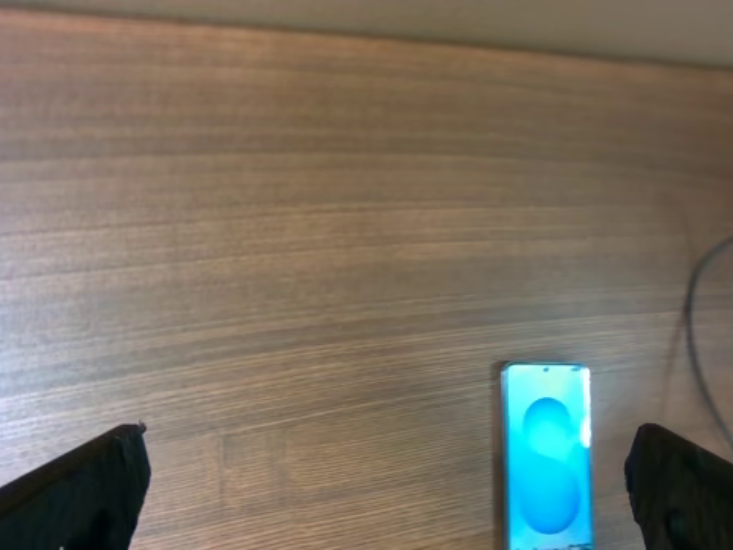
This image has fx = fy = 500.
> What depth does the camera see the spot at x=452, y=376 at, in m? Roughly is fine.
0.36 meters.
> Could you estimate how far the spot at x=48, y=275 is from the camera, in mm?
310 millimeters.
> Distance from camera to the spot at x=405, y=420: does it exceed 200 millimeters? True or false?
True.
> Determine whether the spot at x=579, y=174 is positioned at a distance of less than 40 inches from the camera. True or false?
True.
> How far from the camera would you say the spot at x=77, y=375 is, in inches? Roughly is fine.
12 inches.
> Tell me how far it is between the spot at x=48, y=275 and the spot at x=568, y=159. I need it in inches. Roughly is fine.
16 inches.
